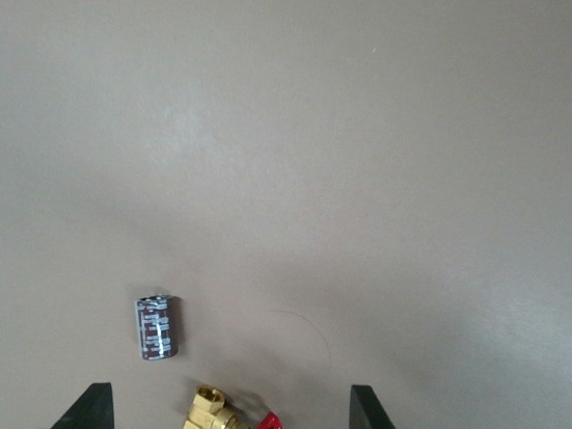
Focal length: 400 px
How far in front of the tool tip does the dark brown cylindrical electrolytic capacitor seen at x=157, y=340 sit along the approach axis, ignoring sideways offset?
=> About 14.2cm, forward only.
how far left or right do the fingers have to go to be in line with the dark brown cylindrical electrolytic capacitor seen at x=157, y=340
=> Best guess: 6.6cm to the left.
